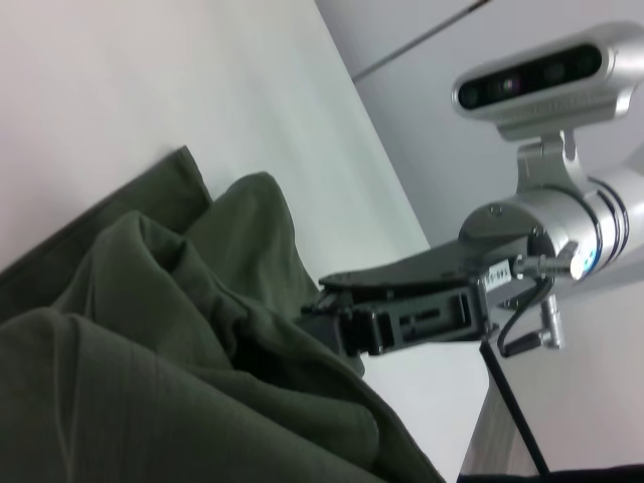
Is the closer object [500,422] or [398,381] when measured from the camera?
[398,381]

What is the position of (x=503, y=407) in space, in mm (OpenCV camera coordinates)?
(905, 777, 2971)

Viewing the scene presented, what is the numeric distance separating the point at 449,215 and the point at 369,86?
0.204 meters

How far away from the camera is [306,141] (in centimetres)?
63.1

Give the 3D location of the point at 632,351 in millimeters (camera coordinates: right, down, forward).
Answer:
(1303, 436, 2546)

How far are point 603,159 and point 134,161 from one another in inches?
22.48

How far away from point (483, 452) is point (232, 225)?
8.026 feet

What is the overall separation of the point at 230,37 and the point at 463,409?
1.552 ft

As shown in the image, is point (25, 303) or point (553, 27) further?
point (553, 27)

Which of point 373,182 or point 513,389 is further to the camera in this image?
point 513,389

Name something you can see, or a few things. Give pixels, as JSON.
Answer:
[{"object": "shirt", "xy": [152, 352]}]

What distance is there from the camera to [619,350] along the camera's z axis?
8.424 feet

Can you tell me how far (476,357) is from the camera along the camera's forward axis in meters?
0.804

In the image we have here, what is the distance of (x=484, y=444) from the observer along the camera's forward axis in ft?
8.577

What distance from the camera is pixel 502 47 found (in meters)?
0.741

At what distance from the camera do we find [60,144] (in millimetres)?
362

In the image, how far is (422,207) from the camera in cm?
84.2

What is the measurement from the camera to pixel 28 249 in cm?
31.9
